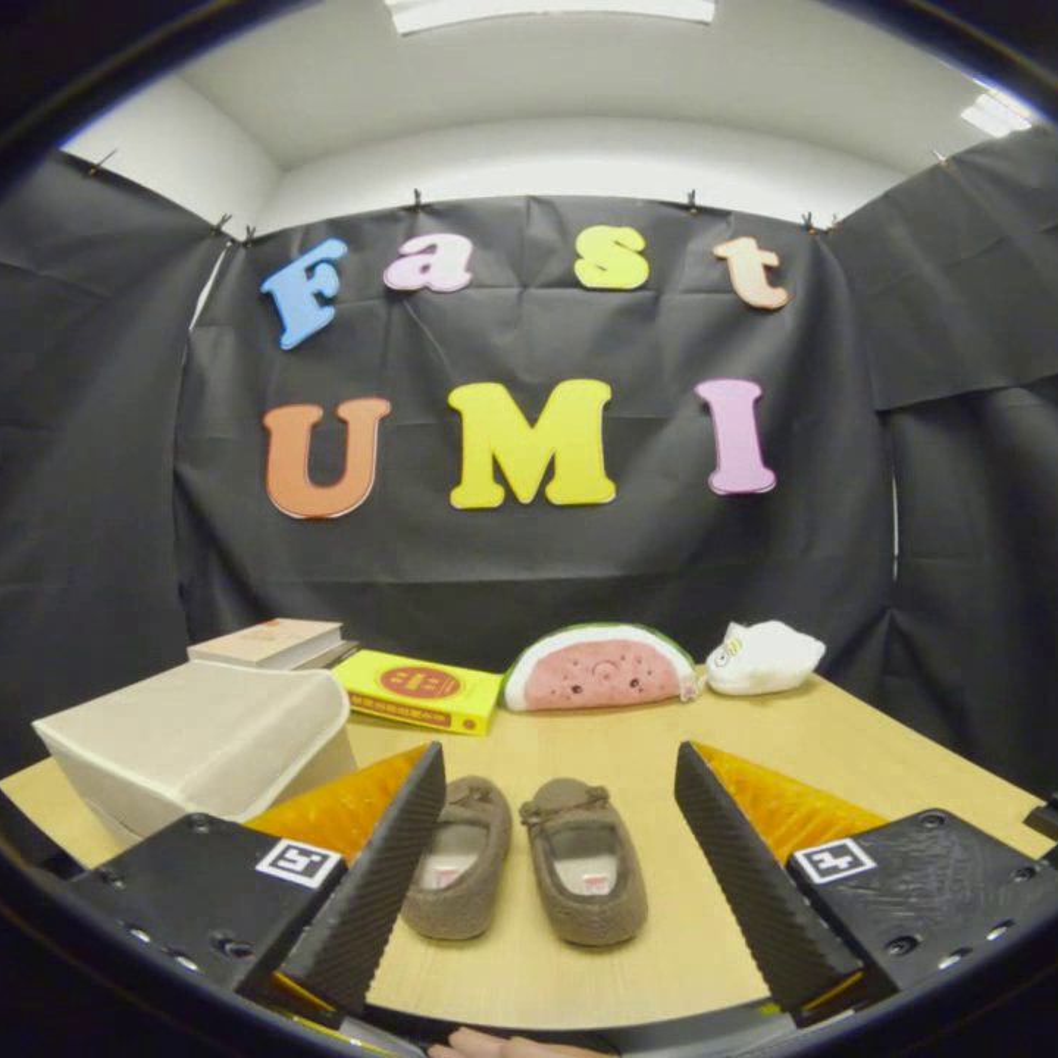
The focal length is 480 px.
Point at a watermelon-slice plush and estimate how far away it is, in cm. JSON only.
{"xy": [591, 666], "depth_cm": 68.0}
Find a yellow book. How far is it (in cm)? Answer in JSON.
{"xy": [401, 688], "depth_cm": 63.0}
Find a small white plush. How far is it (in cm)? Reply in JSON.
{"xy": [767, 656], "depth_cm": 66.6}
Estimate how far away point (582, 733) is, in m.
0.609
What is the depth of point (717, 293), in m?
1.026
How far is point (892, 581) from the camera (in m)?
0.988
